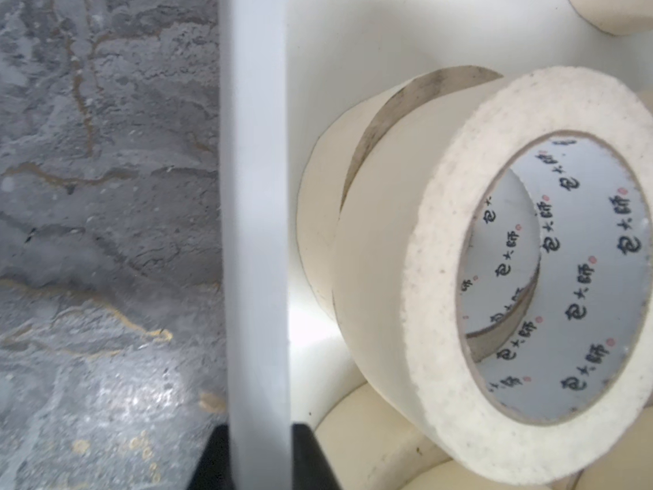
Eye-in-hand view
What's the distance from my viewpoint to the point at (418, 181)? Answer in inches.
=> 3.7 inches
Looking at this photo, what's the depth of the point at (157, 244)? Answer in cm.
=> 14.9 centimetres
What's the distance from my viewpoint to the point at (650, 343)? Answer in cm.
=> 13.7 centimetres
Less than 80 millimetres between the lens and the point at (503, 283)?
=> no
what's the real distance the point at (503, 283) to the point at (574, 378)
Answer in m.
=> 0.037 metres
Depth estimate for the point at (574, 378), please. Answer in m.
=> 0.134 metres
